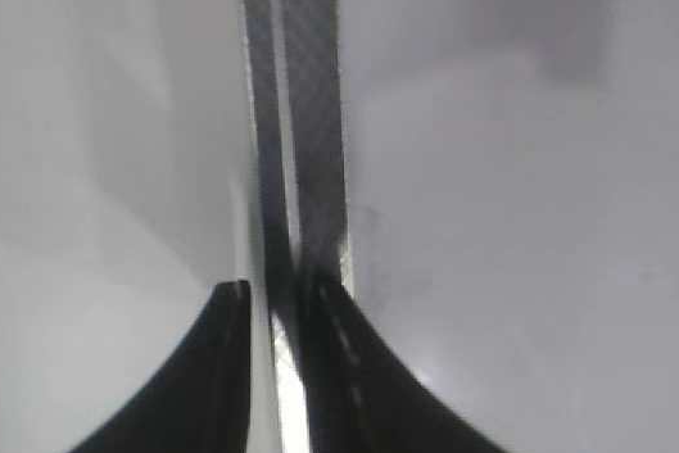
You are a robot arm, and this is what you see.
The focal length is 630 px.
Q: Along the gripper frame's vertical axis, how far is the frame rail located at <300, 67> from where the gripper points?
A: Go 5.0 cm up.
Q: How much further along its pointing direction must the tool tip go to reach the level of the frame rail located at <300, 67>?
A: Something like 1.8 cm.
